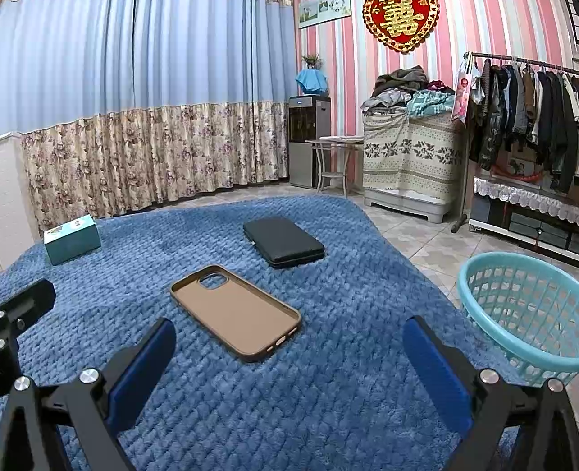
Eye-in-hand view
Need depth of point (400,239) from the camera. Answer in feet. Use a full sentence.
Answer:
The z-distance from the camera to point (400,239) is 6 feet.
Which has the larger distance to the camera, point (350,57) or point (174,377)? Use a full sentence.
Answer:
Given point (350,57) and point (174,377), the farther one from the lens is point (350,57).
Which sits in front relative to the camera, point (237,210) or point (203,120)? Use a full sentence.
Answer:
Between point (237,210) and point (203,120), the lens is nearest to point (237,210).
